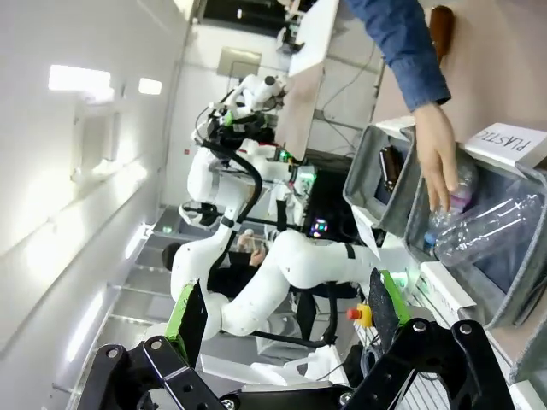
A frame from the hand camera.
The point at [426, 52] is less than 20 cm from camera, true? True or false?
False
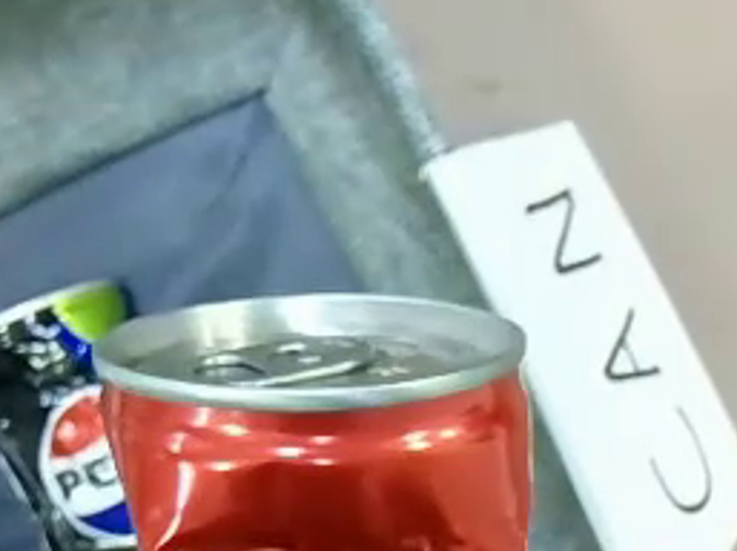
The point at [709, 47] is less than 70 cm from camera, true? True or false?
True
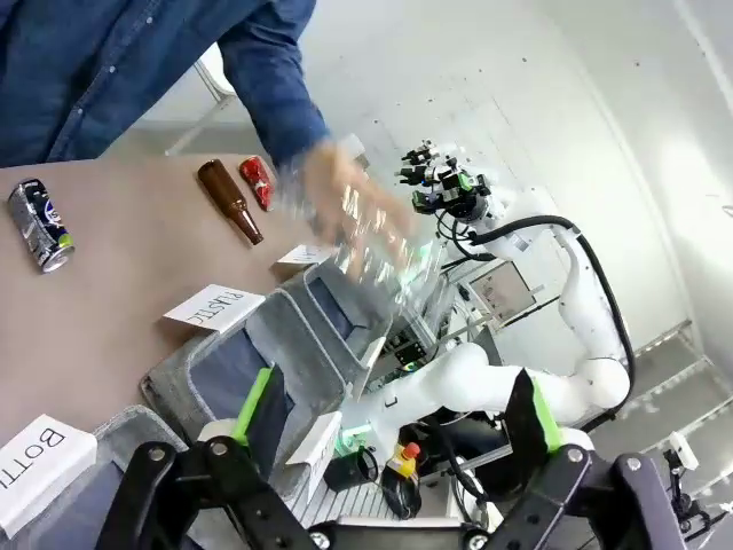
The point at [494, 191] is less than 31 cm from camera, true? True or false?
False
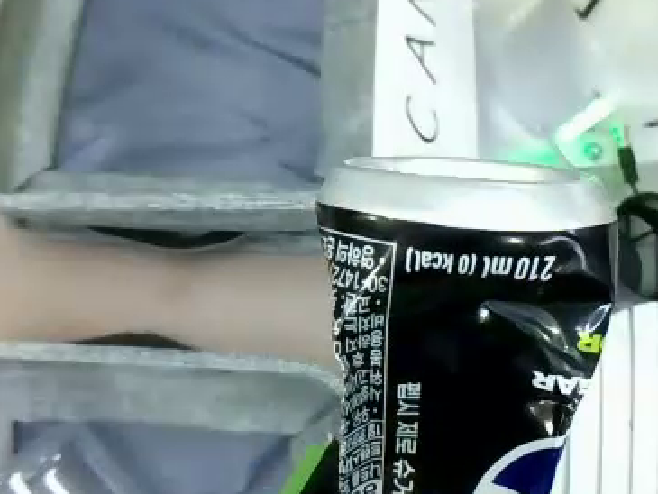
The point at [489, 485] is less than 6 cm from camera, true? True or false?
False
